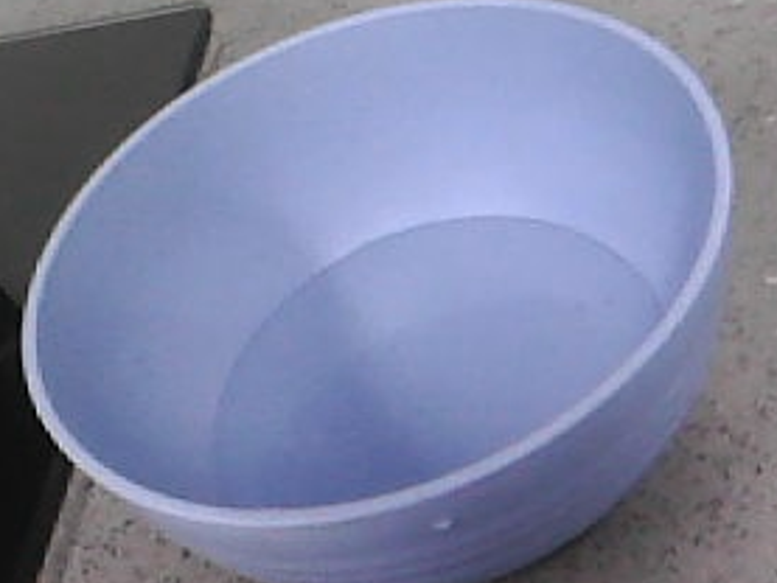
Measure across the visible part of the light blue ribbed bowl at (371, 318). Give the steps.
True span ≈ 14.3 cm
Edge pixels: (32, 297), (719, 297)
Span in the image = 719 − 32 = 687 px
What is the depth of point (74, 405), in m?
0.275
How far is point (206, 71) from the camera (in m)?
0.469
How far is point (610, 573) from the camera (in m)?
0.295
